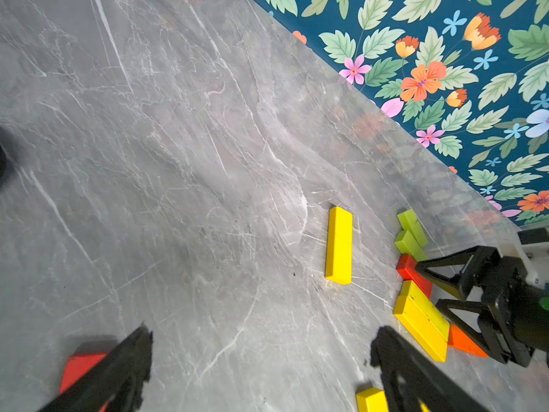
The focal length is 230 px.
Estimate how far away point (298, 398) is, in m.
0.217
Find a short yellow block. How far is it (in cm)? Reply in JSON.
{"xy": [374, 397], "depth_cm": 24.6}
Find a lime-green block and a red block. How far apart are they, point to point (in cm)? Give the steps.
Lime-green block: pixel (408, 219), depth: about 37.7 cm
Red block: pixel (406, 266), depth: about 34.2 cm
Gap in the image plane: about 6.9 cm
Depth gap = 37.7 - 34.2 = 3.5 cm
Straight-line distance = sqrt(gap in the image plane^2 + depth gap^2) = sqrt(6.9^2 + 3.5^2) = 7.7 cm
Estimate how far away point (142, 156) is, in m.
0.224
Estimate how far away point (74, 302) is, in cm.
16.6
